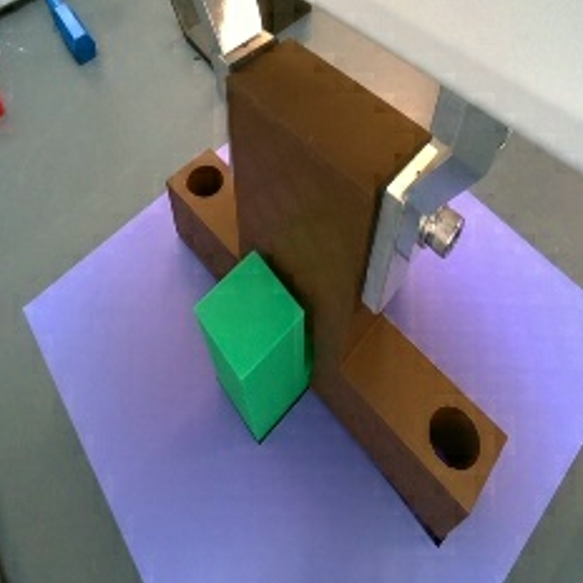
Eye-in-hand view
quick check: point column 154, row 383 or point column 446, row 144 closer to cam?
Point column 446, row 144
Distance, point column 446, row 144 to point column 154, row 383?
Approximately 15.6cm
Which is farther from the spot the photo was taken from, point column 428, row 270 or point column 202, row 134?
Point column 202, row 134
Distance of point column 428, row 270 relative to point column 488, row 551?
Approximately 10.6cm
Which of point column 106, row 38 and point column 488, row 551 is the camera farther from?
Point column 106, row 38
